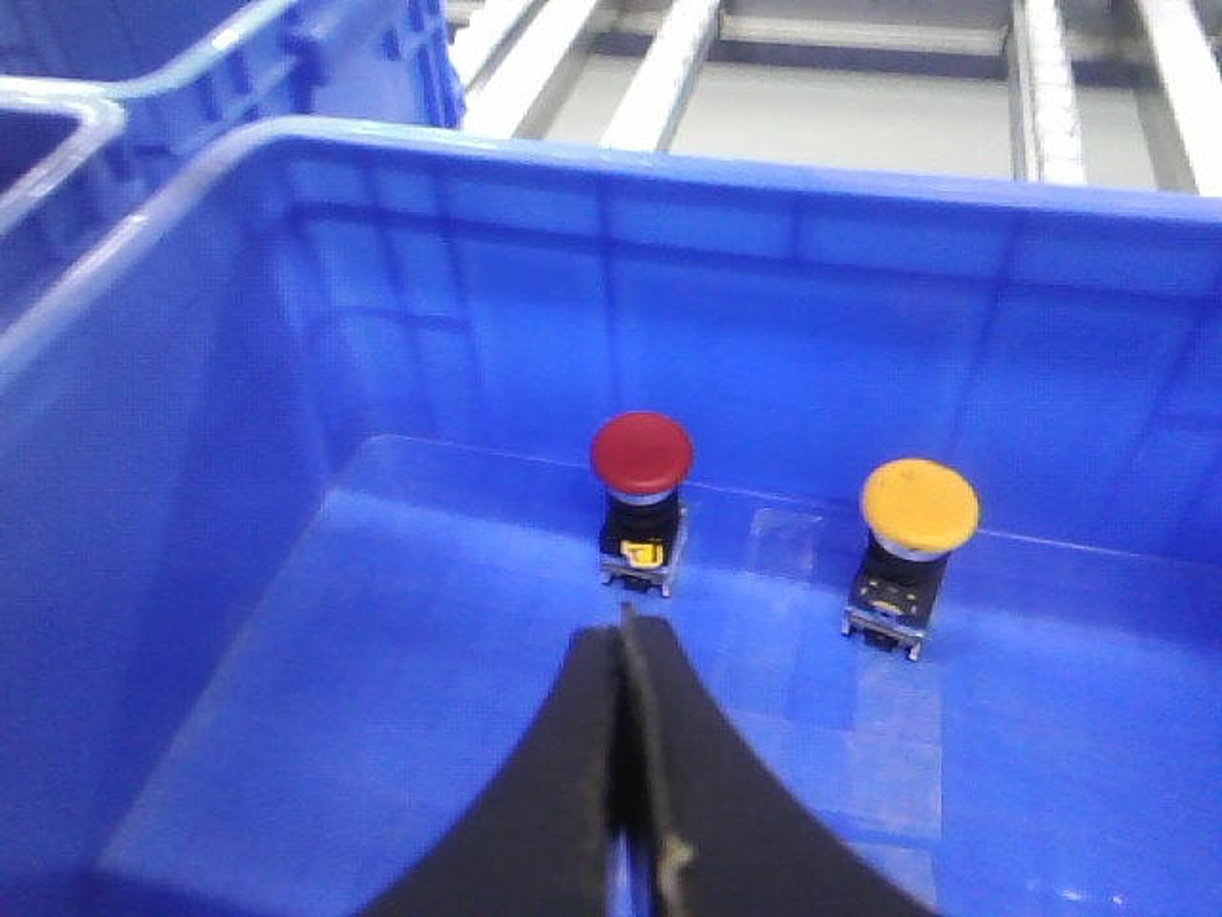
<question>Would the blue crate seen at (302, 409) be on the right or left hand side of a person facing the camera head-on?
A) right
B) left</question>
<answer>A)</answer>
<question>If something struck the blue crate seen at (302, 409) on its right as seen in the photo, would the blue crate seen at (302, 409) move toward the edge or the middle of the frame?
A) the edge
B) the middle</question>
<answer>A)</answer>
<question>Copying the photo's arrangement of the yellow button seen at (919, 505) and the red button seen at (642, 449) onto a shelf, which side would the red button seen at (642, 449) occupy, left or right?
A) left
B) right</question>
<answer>A)</answer>
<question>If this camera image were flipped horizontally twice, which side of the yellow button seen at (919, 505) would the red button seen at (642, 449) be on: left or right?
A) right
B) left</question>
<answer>B)</answer>
